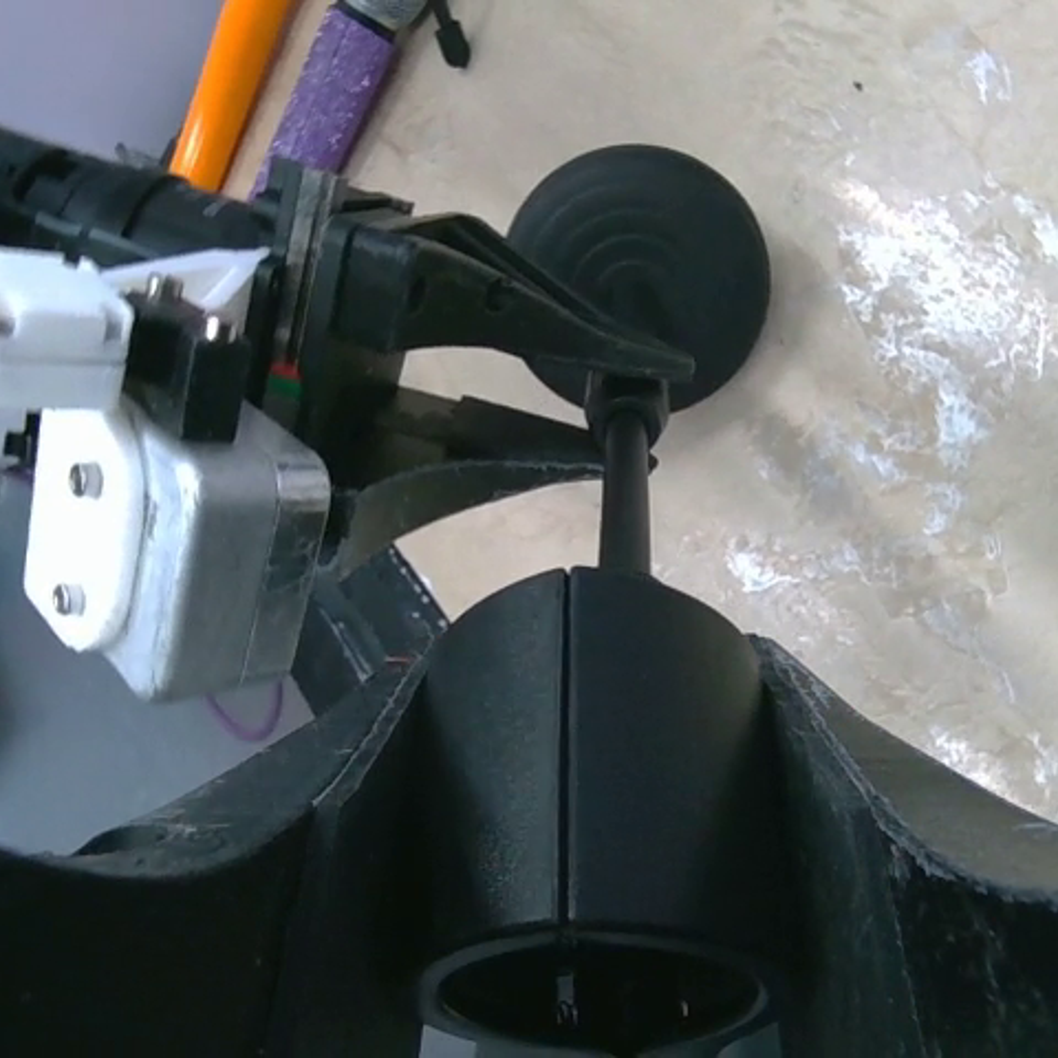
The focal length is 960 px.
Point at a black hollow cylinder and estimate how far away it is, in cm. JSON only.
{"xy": [600, 814], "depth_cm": 9.7}
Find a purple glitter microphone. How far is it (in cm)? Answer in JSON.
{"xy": [353, 45], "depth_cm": 52.7}
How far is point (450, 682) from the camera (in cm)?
11.3
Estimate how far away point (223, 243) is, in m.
0.205
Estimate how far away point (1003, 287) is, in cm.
35.4
